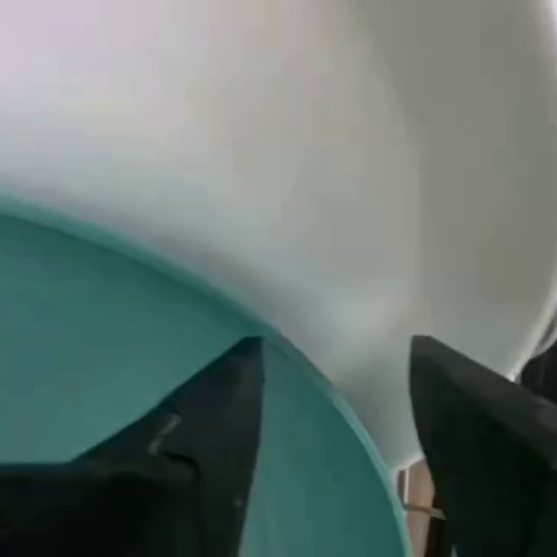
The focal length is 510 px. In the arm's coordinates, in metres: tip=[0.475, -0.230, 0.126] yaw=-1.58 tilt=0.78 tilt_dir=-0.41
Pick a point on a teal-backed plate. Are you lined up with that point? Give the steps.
Teal-backed plate: pixel (8, 334)
Spot straight below the gripper: (335, 369)
Error right in the picture ≈ -0.071 m
Error up in the picture ≈ 0.004 m
Picture right, in the arm's axes = (cos(yaw), sin(yaw)) = (cos(-1.58), sin(-1.58)) = (-0.009, -1.000)
Picture up, in the arm's axes = (-sin(yaw), cos(yaw)) = (1.000, -0.009)
Move = error right × picture right + error up × picture up = -0.071 × (-0.009, -1.000) + 0.004 × (1.000, -0.009) = (0.005, 0.071) m
Goal = tip + move = (0.475, -0.230) + (0.005, 0.071) = (0.480, -0.159) m
Length of the move = √(0.005² + 0.071²) = 0.071 m
Lined up (within 0.02 m)? 0.071 ≥ 0.02, so no
